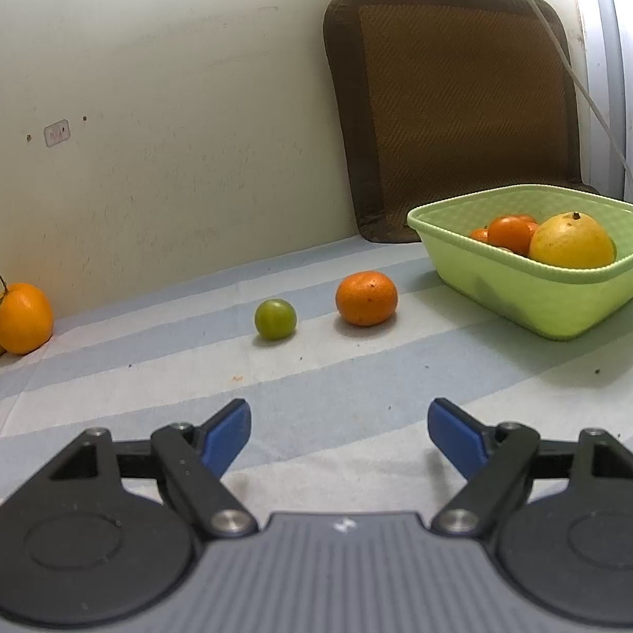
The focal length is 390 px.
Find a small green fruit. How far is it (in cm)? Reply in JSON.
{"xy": [275, 319], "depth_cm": 25.6}
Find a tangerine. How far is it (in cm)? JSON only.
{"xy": [366, 298], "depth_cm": 24.6}
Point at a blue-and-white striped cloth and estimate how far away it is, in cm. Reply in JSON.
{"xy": [127, 400], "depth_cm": 22.8}
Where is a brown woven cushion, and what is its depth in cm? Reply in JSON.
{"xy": [459, 111], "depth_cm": 41.4}
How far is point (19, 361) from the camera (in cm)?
30.8
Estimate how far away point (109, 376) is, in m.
0.258
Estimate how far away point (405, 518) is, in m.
0.061
